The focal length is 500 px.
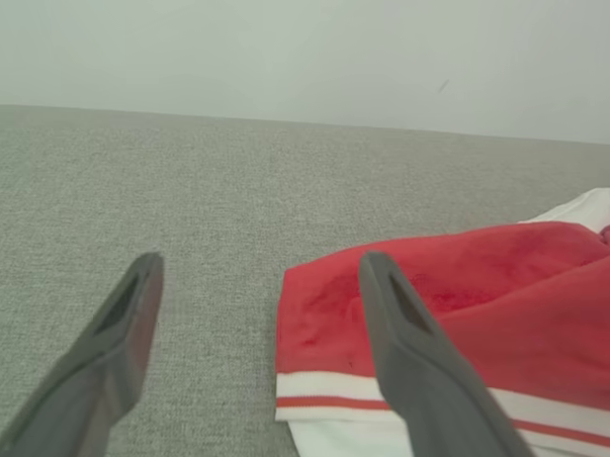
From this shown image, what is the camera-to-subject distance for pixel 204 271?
235 mm

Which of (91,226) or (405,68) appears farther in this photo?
(405,68)

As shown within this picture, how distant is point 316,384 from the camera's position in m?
0.185

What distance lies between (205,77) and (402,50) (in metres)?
0.229

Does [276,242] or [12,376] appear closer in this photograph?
[12,376]

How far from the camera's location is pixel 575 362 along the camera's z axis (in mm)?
189

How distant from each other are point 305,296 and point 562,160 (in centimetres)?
31.5

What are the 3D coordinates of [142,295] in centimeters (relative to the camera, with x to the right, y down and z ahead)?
(-3.1, 1.3, 9.0)

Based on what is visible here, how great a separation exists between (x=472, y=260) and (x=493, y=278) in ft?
0.039

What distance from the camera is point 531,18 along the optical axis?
587mm

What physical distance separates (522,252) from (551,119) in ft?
1.643

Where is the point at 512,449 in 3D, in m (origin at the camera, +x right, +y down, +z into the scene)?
(0.027, 0.029, 0.064)

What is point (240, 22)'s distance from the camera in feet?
1.784

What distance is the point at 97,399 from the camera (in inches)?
2.87

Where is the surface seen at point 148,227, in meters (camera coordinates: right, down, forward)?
(-0.085, -0.001, 0.257)

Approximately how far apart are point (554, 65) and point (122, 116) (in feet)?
1.674

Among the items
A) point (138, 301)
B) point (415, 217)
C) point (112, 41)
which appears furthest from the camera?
point (112, 41)

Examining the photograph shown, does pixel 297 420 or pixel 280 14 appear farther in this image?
pixel 280 14

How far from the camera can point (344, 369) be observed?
0.188 m

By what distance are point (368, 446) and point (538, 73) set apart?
1.900ft

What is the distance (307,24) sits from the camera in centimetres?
55.6

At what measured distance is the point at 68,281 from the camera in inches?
8.56

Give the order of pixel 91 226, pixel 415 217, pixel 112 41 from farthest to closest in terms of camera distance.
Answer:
pixel 112 41 → pixel 415 217 → pixel 91 226
